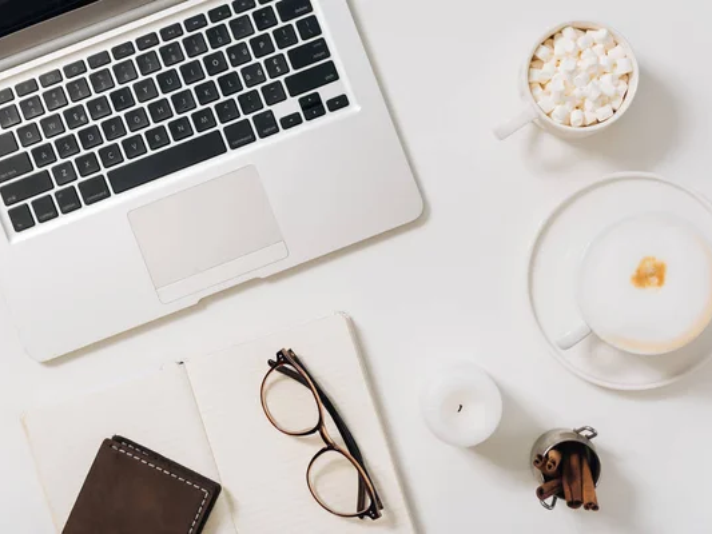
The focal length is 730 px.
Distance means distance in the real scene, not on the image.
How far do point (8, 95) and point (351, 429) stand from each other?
0.40 m

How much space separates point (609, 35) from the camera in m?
0.56

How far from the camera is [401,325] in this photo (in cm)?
63

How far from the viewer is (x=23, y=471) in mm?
639

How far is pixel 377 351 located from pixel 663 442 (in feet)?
0.85

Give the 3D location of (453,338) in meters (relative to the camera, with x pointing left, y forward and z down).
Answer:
(-0.08, 0.63, 0.06)

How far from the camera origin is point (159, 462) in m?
0.62

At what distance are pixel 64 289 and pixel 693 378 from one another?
0.54m

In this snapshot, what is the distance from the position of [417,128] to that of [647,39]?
0.69 ft

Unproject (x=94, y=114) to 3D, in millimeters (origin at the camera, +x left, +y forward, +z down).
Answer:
(213, 597, -125)

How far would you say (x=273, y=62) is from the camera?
1.95 feet

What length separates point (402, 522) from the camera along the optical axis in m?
0.62

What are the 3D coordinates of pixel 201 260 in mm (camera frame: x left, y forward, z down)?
(129, 606, -5)

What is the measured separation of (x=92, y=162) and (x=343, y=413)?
293mm

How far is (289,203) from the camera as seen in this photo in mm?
598

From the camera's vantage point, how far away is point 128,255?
60cm

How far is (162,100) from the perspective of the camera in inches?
23.4

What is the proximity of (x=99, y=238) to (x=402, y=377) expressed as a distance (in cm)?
28
